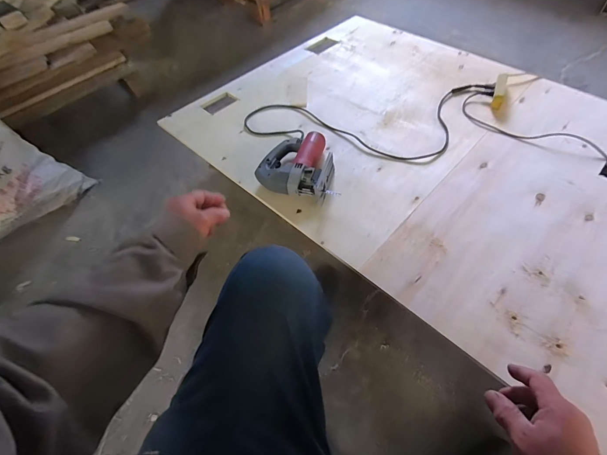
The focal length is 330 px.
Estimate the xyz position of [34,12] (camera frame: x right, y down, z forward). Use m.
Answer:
(-1.012, -0.824, 1.361)

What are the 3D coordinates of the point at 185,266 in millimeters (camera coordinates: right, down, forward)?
(-169, 57, 503)

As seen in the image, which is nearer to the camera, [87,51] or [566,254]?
[566,254]

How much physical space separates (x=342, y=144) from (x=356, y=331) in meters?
0.578

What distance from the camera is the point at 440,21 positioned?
1.829m

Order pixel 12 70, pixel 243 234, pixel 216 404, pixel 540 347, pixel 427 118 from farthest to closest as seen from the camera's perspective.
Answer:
pixel 12 70
pixel 243 234
pixel 427 118
pixel 540 347
pixel 216 404

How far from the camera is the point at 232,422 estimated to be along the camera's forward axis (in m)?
0.410

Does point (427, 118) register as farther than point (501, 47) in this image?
No

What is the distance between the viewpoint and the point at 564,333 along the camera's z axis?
2.047 ft

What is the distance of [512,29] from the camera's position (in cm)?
167.6

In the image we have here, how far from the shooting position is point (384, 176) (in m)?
0.949

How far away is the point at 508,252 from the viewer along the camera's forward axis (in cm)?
73.7

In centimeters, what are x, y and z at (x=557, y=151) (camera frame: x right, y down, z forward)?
(77.6, -23.2, 91.9)

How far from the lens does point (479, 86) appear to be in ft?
3.799

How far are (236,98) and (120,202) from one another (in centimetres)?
68.0

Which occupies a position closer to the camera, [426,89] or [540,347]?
[540,347]

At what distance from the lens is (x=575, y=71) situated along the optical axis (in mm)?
1386

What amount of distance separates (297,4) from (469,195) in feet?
6.036

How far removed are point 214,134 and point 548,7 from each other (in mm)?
2015

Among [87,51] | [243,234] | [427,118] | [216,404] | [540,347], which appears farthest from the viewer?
[87,51]

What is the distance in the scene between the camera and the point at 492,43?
1633 mm

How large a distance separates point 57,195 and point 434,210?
1.324 meters

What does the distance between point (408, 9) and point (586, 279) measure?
6.213ft
